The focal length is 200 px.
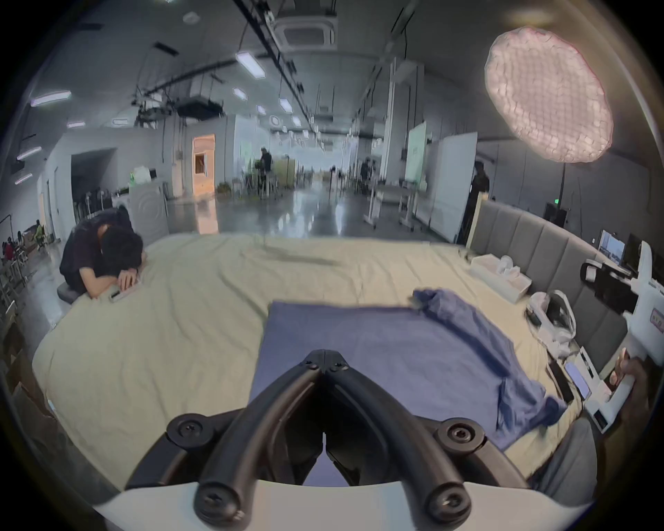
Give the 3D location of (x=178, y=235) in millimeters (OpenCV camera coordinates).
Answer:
(-936, -186, 956)

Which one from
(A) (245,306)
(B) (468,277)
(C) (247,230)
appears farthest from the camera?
(C) (247,230)

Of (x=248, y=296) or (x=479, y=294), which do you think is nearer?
(x=248, y=296)

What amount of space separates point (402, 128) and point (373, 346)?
6.415 meters

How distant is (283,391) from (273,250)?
82.1cm

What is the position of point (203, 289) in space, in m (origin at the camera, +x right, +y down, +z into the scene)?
(-0.401, 0.073, 0.527)

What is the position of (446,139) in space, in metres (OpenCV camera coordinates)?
(2.047, -2.272, 2.633)

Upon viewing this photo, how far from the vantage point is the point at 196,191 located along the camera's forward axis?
5.743 meters

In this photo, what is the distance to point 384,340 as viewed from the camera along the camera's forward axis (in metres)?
0.423

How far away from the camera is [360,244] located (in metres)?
0.987

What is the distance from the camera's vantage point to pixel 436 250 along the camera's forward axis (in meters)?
1.016

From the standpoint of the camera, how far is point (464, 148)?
85.59 inches

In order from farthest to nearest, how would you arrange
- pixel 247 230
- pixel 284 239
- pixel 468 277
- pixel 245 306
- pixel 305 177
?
pixel 305 177, pixel 247 230, pixel 284 239, pixel 468 277, pixel 245 306

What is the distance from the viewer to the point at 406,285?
2.161 ft

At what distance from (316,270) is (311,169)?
684.8 centimetres

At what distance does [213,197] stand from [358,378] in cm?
673.7

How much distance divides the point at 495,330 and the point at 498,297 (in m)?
0.256

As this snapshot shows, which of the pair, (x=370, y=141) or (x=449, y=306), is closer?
(x=449, y=306)

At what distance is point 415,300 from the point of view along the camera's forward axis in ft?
1.897

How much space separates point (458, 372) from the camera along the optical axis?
13.26 inches

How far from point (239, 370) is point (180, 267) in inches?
21.89

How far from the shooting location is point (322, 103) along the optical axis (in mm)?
5541

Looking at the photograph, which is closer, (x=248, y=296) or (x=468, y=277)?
(x=248, y=296)
